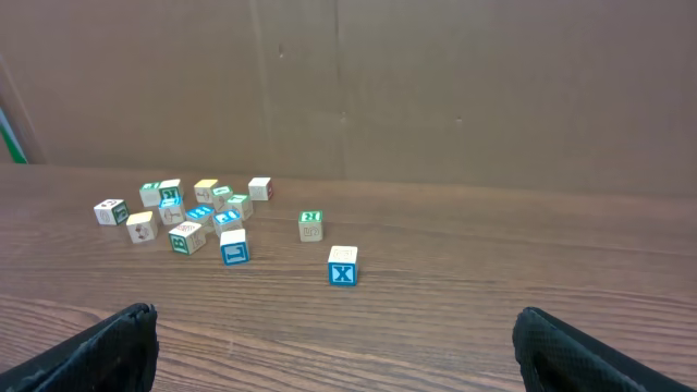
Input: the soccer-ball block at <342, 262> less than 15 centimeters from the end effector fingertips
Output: No.
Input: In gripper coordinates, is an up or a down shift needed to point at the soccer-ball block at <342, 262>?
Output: Down.
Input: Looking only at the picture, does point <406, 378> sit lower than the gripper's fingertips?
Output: Yes.
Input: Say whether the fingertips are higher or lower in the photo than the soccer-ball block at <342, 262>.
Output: Lower.
